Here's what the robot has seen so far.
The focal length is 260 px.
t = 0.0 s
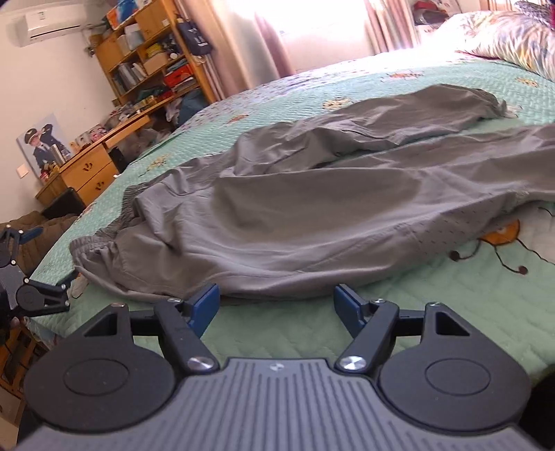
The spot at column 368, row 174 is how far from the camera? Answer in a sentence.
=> The spot at column 368, row 174 sits about 9.7 inches away.
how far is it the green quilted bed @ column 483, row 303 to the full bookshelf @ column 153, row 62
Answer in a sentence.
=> I get 107.4 inches.
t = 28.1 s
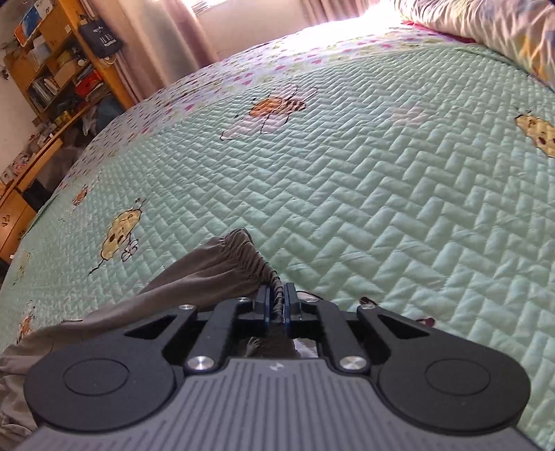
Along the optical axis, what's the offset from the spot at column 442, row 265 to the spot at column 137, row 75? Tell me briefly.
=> 59.0 inches behind.
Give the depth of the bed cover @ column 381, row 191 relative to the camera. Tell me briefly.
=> 8.0 inches from the camera.
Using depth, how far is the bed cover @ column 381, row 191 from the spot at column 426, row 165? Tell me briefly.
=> Somewhere around 2.1 inches.
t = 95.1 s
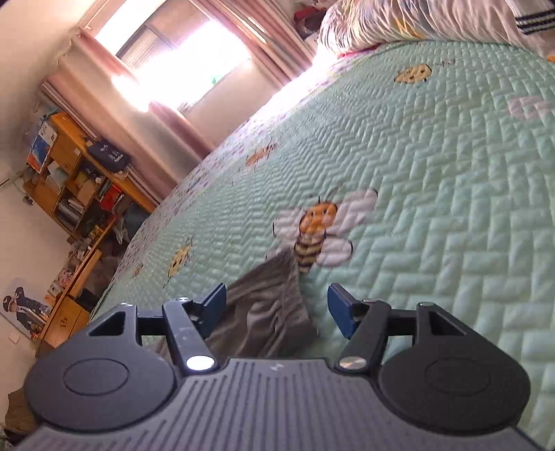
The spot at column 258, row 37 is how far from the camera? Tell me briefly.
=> Somewhere near 69.3 inches.
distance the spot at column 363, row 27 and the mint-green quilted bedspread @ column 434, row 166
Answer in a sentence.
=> I get 24.7 inches.
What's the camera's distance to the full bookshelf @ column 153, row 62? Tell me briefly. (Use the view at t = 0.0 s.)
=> About 74.5 inches from the camera.
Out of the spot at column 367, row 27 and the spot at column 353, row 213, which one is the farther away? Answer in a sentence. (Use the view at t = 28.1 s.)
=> It's the spot at column 367, row 27.
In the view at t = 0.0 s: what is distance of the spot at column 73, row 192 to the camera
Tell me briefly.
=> 41.2 inches from the camera.
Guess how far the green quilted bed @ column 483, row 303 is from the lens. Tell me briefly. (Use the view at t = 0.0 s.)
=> Looks like 4.9 inches.
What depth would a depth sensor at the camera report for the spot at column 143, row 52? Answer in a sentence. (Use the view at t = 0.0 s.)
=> The depth is 73.2 inches.
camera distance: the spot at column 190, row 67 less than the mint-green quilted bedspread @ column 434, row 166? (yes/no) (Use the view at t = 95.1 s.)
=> No
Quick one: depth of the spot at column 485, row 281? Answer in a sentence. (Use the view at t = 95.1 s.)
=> I'd say 4.0 inches.
